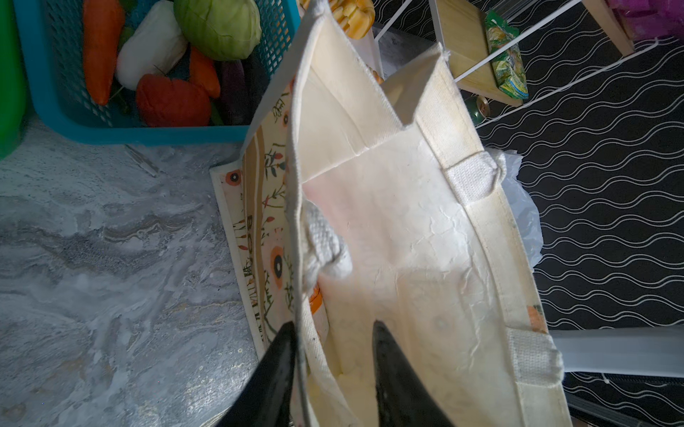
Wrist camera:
Q: If you push the carrot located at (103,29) sideways from its right side, as seen from the camera, does it move away from the gripper or toward the gripper?
A: away from the gripper
Q: Hooking the blue basket located at (53,15) and towing it leftward across the picture would take it which way, toward the centre or away from the centre?
A: away from the centre
Q: If the carrot and the green cabbage traded places, would the carrot then be on the right or left of the green cabbage in the photo?
A: right
Q: In a per-half count of items, which half's total, left or right, does the green cabbage not add to?
A: right
